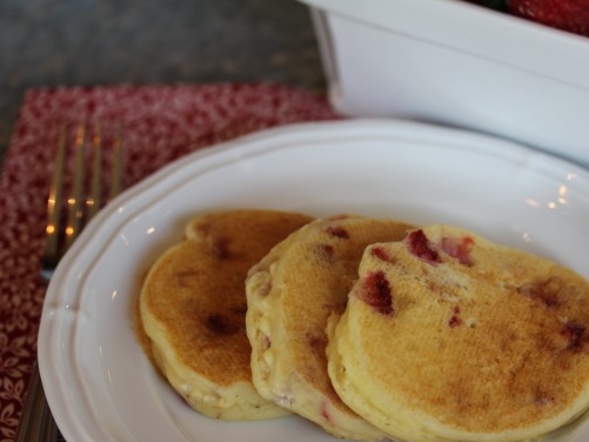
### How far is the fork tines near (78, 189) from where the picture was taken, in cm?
Estimated at 48 cm.

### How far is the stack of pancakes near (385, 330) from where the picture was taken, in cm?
Estimated at 38 cm.

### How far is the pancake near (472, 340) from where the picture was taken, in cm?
Estimated at 39 cm.

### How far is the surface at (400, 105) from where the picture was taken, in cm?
Estimated at 51 cm.

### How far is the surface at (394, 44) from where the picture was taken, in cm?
Estimated at 48 cm.

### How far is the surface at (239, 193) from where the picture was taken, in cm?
Estimated at 47 cm.

